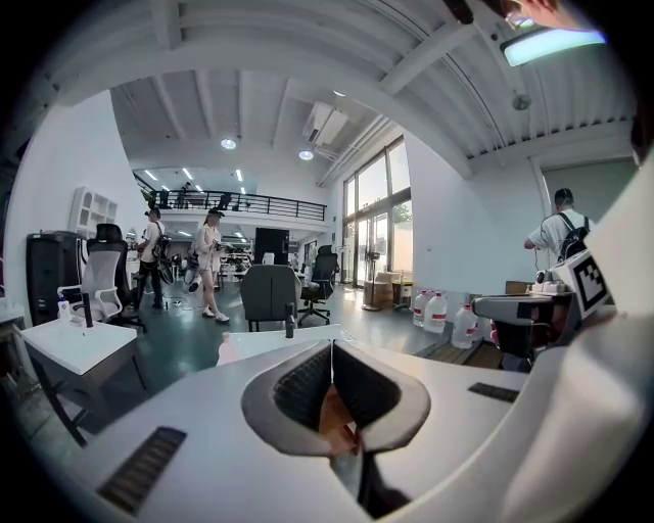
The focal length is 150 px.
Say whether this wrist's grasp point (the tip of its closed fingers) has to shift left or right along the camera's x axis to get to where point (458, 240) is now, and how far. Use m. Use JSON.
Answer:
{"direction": "right", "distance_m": 2.137}

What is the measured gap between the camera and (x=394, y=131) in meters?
3.41

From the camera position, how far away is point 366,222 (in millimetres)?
4891

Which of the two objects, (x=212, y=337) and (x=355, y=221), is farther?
(x=355, y=221)

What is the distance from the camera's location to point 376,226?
4503mm

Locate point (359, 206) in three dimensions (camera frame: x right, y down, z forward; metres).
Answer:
(1.078, -2.005, 5.328)

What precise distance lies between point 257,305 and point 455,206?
315.7 centimetres

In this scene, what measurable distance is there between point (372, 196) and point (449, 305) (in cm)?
385.5

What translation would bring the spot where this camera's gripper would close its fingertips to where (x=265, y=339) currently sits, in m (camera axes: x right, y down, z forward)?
(-0.321, 0.326, 0.569)

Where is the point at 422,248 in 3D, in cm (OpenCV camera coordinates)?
(183.7, -27.0, 277.2)

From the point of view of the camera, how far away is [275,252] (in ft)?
5.63

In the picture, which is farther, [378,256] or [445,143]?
[378,256]

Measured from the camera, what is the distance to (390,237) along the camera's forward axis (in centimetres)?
394.0

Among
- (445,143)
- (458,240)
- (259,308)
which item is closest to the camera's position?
(259,308)

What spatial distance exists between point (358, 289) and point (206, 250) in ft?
13.87

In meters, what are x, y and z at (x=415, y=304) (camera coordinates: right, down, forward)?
(1.293, 0.640, 2.105)

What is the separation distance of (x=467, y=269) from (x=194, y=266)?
4.10 metres

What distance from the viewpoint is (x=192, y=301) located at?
245.8 centimetres

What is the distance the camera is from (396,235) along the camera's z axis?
3848 mm

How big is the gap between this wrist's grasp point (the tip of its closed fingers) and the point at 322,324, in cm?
213.5

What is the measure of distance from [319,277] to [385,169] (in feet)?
12.97

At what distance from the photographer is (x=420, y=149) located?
8.649 feet

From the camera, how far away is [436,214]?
8.103 feet

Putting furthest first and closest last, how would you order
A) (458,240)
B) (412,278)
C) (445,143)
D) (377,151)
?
1. (377,151)
2. (412,278)
3. (458,240)
4. (445,143)

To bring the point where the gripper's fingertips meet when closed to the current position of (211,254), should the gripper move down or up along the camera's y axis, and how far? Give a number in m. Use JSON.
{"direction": "up", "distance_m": 0.159}

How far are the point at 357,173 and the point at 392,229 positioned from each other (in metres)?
3.02
